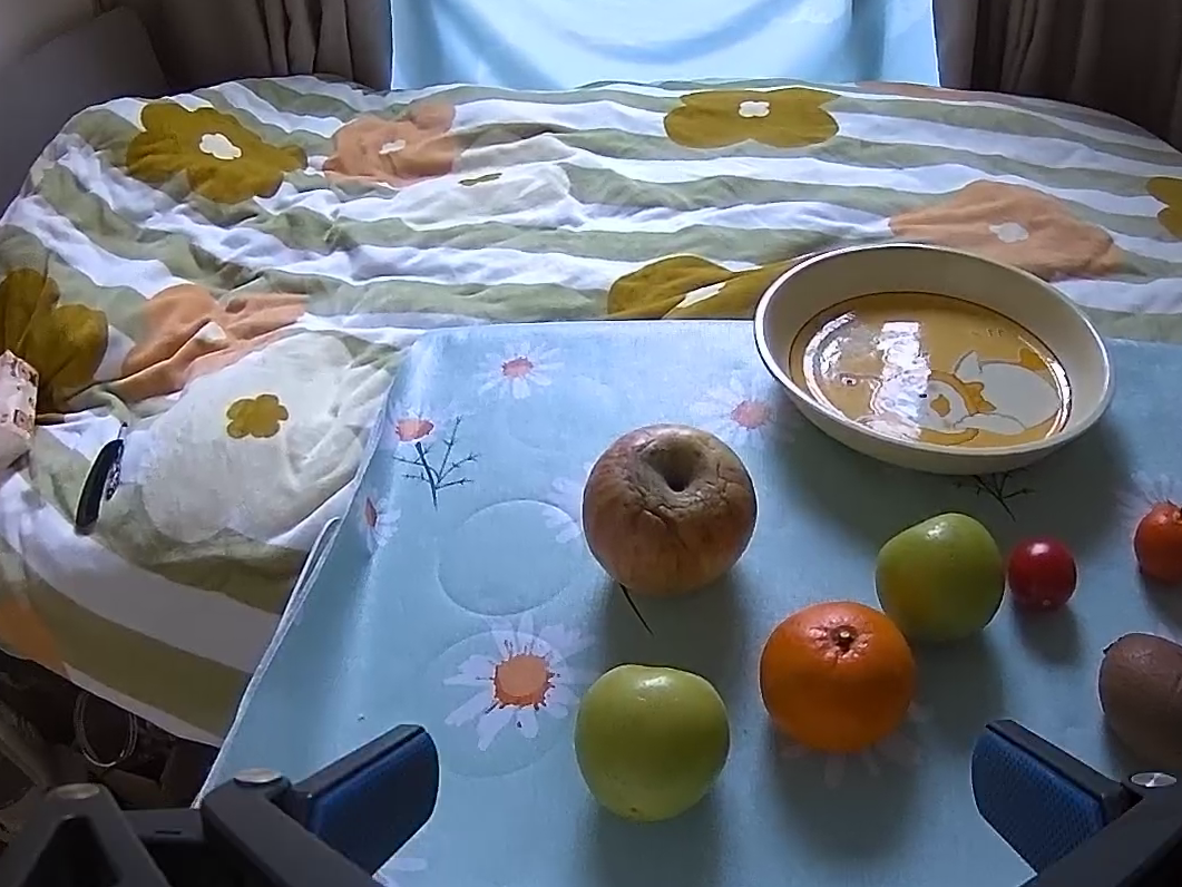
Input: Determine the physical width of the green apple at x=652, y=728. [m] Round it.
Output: 0.05
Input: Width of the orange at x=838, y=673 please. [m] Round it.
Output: 0.06
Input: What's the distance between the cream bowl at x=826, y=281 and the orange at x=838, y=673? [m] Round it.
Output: 0.29
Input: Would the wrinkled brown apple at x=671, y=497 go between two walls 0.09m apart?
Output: yep
